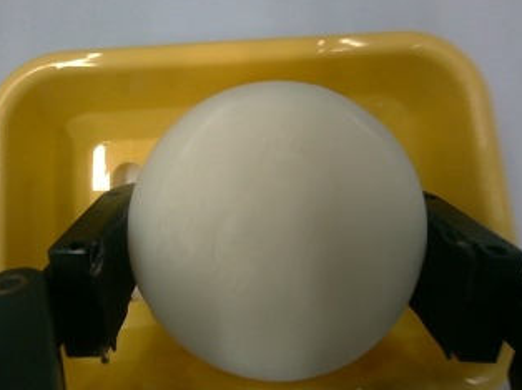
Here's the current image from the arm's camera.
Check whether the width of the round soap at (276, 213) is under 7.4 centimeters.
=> yes
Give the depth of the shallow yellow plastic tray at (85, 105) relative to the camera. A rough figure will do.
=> 0.10 meters
